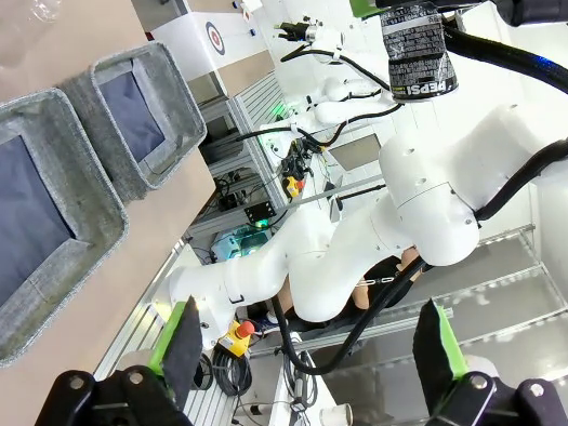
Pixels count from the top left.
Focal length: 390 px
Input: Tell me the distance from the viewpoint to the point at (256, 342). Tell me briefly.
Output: I'd estimate 1209 millimetres.
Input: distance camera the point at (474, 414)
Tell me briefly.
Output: 86 millimetres or so.
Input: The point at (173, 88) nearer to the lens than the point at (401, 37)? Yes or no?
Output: no
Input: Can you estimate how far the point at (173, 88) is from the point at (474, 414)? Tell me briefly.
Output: Around 795 millimetres, point to point.
